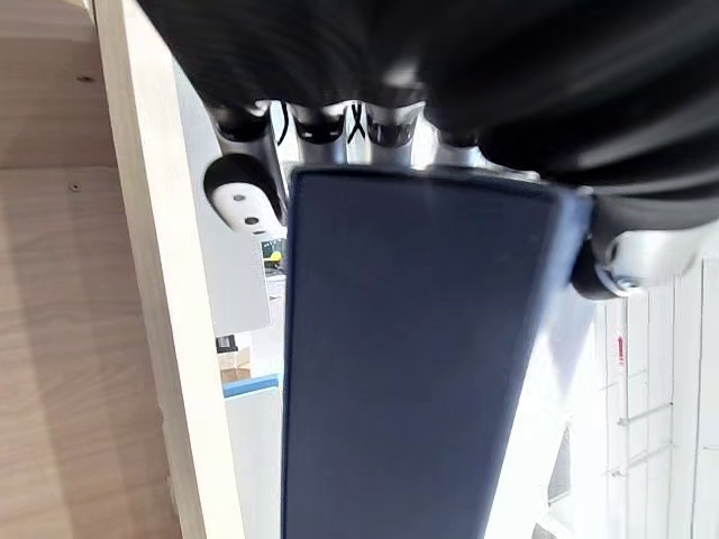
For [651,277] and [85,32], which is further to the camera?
[85,32]

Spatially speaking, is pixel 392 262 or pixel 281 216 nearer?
pixel 392 262

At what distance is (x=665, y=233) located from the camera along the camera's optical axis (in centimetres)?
6.6

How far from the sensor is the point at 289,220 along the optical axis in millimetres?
80

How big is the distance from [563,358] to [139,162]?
0.872ft

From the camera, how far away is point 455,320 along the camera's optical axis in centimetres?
7.2

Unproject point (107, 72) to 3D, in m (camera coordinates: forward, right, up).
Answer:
(0.227, -0.176, 0.139)

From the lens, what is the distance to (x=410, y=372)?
79 millimetres

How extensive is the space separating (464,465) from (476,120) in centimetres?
7.8

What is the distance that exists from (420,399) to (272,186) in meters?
0.074

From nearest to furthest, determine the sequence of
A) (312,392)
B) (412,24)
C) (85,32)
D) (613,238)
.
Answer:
1. (412,24)
2. (613,238)
3. (312,392)
4. (85,32)

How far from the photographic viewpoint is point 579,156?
0.198 feet

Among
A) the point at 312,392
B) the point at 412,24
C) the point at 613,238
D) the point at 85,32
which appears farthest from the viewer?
the point at 85,32

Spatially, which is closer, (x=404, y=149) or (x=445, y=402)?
(x=445, y=402)

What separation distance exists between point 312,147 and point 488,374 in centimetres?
8.0

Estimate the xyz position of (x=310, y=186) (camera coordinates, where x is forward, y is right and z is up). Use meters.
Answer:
(0.076, -0.013, 0.021)

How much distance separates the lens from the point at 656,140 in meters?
0.051

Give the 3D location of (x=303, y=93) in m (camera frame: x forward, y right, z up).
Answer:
(0.069, -0.013, 0.038)

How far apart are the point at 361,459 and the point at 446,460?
2.4cm

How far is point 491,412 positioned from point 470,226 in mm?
43

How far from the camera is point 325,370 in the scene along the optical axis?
88 millimetres

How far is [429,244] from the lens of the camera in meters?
0.069

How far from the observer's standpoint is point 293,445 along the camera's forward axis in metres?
0.102
